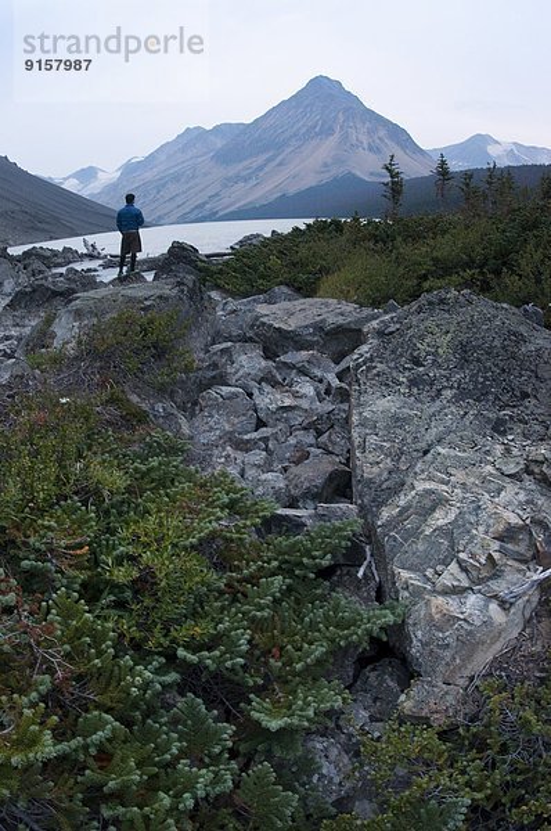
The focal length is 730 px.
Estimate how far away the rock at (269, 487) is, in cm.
573.8
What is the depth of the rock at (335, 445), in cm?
644.9
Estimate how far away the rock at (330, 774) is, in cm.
384.8
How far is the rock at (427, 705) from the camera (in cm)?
402.3
